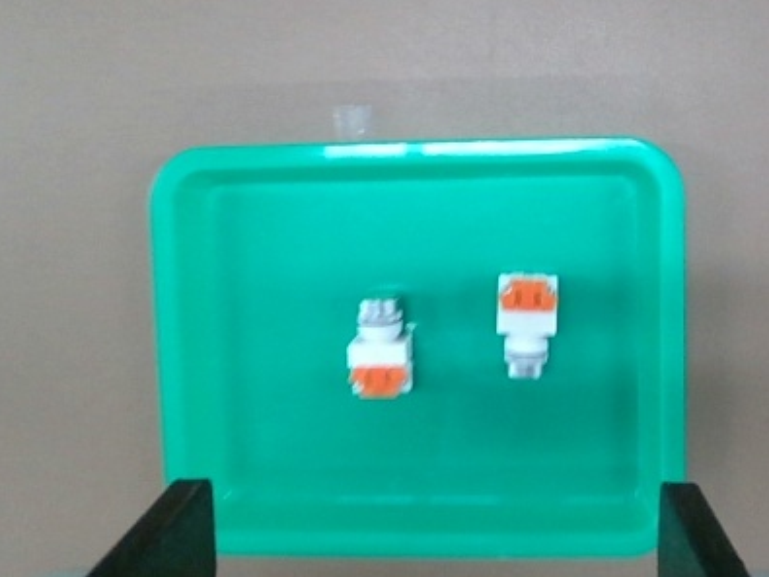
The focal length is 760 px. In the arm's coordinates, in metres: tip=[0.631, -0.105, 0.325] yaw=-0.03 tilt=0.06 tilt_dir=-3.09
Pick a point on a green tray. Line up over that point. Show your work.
Green tray: pixel (487, 466)
Going straight down, the gripper lands at: (503, 261)
Gap right in the picture ≈ -0.013 m
Gap up in the picture ≈ -0.139 m
Picture right, in the arm's axes = (cos(yaw), sin(yaw)) = (cos(-0.03), sin(-0.03)) = (1.000, -0.030)
Picture up, in the arm's axes = (-sin(yaw), cos(yaw)) = (0.030, 1.000)
Move = gap right * picture right + gap up * picture up = -0.013 * (1.000, -0.030) + (-0.139) * (0.030, 1.000) = (-0.017, -0.139) m
Goal = tip + move = (0.631, -0.105) + (-0.017, -0.139) = (0.614, -0.244) m
Length of the move = sqrt((-0.017)^2 + (-0.139)^2) = 0.140 m
Already lined up (within 0.02 m)? 0.140 >= 0.02, so no
